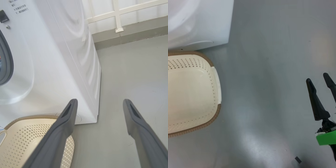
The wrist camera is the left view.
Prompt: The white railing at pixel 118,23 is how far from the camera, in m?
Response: ~0.847 meters.

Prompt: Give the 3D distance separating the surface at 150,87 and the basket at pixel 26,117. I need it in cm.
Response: ~54.2 centimeters.

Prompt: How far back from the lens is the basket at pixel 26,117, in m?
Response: ~0.463 meters.

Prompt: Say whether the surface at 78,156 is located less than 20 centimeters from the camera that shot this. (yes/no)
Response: No.

